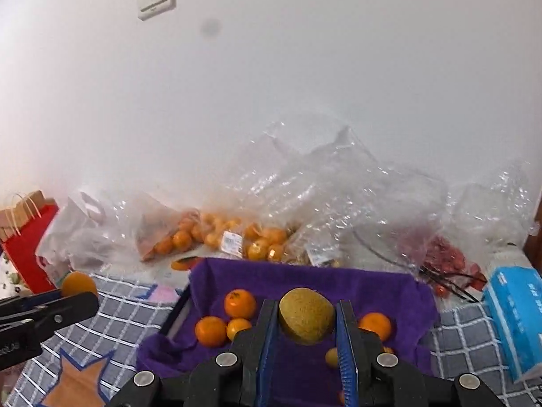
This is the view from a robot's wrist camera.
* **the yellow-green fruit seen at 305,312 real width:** 2.5 cm.
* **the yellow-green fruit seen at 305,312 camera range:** 10.9 cm.
